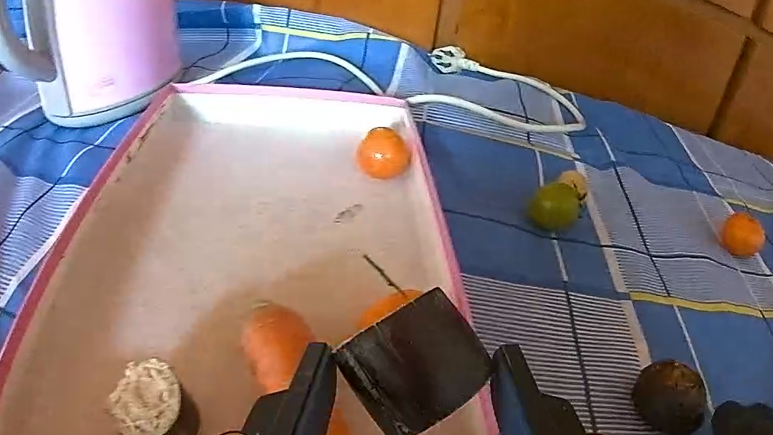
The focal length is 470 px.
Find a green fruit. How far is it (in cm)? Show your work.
Position in the image: (553, 207)
Edges: (533, 195), (577, 217)
Size in pixels = √((577 − 533)² + (217 − 195)²) = 49 px
Physical size ≈ 3.3 cm
Depth = focal length × physical size / size in pixels = 470 × 3.3 / 49 = 31.7 cm
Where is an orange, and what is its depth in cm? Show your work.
Position in the image: (383, 156)
Edges: (364, 173), (401, 136)
Size in pixels = √((401 − 364)² + (173 − 136)²) = 52 px
Physical size ≈ 3.4 cm
Depth = focal length × physical size / size in pixels = 470 × 3.4 / 52 = 30.7 cm
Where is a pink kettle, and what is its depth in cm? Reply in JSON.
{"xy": [99, 52], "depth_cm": 28.9}
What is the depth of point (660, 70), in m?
0.50
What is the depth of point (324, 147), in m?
0.33
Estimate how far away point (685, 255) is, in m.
0.31
